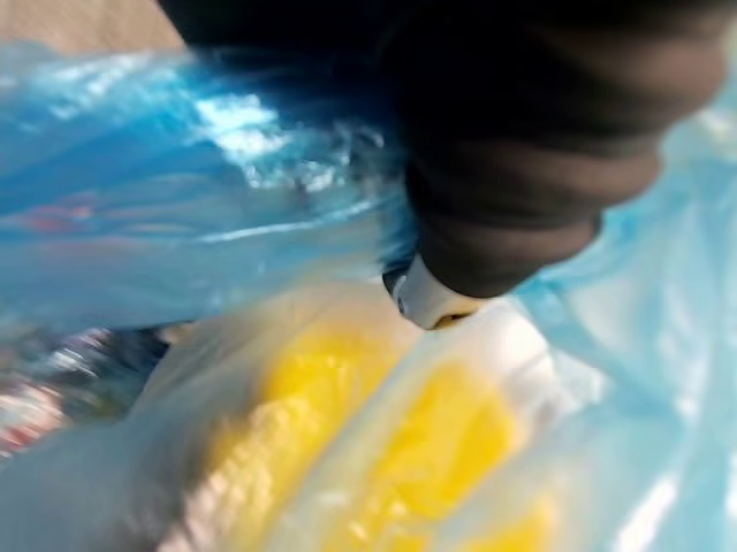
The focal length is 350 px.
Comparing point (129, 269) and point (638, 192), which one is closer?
point (638, 192)

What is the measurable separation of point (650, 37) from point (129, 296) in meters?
0.17

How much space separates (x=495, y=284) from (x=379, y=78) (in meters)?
0.06

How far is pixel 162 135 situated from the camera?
107 mm

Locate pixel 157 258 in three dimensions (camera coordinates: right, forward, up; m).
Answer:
(-0.082, 0.128, 0.010)

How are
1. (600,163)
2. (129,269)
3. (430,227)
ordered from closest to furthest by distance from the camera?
1. (600,163)
2. (430,227)
3. (129,269)

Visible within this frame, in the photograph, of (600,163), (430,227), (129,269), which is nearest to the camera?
(600,163)

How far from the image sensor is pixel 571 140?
0.06 metres

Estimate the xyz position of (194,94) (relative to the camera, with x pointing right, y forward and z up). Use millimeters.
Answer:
(-38, 72, 40)

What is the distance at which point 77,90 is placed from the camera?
0.220 ft

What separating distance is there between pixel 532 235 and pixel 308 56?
0.07 metres

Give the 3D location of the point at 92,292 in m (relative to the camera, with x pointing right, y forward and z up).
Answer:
(-0.116, 0.141, -0.003)

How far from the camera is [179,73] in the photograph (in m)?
0.07

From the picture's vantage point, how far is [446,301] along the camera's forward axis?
10.9 cm

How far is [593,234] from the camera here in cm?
8.9

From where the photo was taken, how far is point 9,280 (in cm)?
12.7

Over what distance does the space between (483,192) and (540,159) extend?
1.4cm

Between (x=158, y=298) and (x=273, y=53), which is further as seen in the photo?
(x=158, y=298)

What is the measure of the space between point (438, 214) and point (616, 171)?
38 millimetres

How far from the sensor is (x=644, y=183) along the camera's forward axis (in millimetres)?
68

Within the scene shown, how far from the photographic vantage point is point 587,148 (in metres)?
0.06

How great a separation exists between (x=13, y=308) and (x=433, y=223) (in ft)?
0.56

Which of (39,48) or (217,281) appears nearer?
(39,48)
